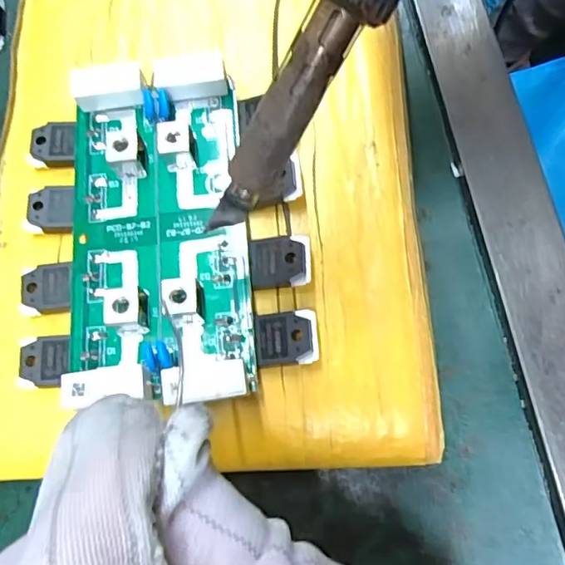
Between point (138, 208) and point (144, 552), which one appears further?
point (138, 208)

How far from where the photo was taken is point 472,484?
0.16 meters

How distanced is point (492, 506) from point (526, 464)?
0.053 ft

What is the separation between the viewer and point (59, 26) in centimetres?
19.9

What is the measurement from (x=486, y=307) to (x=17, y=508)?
0.16 metres

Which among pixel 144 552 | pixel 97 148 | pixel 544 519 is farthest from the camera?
pixel 97 148

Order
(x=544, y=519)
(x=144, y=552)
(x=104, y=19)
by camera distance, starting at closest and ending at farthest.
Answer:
1. (x=144, y=552)
2. (x=544, y=519)
3. (x=104, y=19)

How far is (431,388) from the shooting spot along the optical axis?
0.505ft

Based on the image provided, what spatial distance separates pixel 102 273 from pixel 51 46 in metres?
0.10

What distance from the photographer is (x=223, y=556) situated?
88 mm

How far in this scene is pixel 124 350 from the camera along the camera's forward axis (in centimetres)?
15.4

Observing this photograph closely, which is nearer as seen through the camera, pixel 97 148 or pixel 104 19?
pixel 97 148

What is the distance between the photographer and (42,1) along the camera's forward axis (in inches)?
8.05

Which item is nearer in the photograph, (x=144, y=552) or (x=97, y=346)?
(x=144, y=552)

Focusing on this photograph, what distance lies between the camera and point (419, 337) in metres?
0.16

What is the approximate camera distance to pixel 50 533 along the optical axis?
7.6 centimetres

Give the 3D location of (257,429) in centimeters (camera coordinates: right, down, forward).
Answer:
(-0.7, 4.3, 15.4)

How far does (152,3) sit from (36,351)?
13.2cm

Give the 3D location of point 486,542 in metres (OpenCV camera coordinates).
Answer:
(0.058, 0.074, 0.151)

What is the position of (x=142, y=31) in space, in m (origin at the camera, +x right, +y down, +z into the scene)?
(-0.051, -0.091, 0.194)

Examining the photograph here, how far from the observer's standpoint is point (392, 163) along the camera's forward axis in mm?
172

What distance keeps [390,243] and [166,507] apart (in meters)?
0.10

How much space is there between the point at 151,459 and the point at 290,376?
0.233ft
